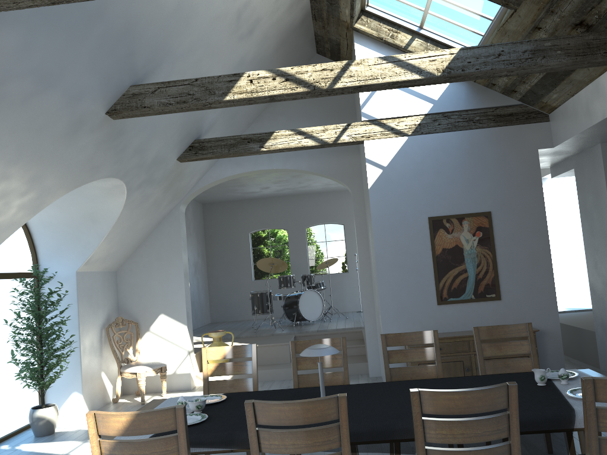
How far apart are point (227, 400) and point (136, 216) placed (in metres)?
3.97

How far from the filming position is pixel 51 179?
471 centimetres

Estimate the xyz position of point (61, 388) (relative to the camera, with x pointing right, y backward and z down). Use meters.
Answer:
(-3.02, -6.58, 2.01)

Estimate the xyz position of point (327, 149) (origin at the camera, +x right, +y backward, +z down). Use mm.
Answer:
(353, -7731, -1146)

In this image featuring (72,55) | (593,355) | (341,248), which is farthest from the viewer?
(341,248)

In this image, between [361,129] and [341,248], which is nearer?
[361,129]

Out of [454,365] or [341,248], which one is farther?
[341,248]

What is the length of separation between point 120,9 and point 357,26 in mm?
3378

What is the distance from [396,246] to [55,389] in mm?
4599

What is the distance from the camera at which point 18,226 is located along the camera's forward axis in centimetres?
485

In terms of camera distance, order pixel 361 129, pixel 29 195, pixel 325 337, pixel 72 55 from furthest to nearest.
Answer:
pixel 325 337, pixel 361 129, pixel 29 195, pixel 72 55

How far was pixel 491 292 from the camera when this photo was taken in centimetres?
616

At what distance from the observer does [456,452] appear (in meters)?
2.31

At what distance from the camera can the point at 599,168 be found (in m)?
6.27

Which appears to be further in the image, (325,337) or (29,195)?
(325,337)

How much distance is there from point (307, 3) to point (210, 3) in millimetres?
1960

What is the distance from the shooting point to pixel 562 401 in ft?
9.37

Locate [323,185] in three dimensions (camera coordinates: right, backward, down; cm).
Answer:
(46, -1187, -94)

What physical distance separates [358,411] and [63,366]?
4.47 metres

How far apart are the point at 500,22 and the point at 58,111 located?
4.24 m

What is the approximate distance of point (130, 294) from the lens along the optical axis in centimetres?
780

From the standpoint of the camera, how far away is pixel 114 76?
4.35 meters

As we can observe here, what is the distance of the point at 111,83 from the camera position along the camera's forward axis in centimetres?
439
